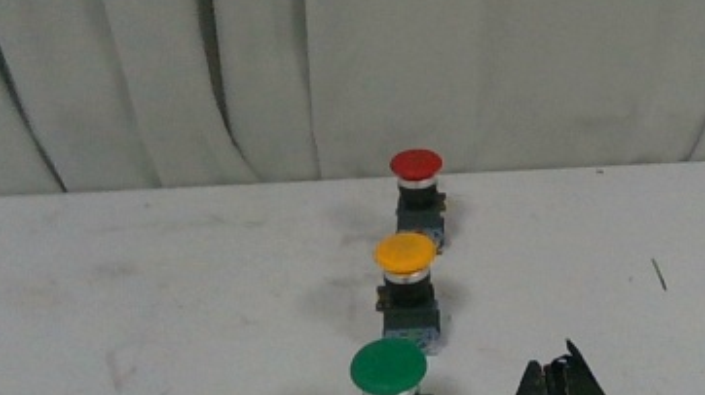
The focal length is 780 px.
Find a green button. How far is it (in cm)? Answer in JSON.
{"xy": [390, 366], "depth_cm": 38.5}
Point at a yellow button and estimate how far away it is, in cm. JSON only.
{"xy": [408, 251], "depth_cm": 46.6}
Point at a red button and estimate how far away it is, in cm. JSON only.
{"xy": [415, 164], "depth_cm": 55.9}
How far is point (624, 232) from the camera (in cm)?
60.7
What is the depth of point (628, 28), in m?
0.606
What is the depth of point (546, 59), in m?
0.620
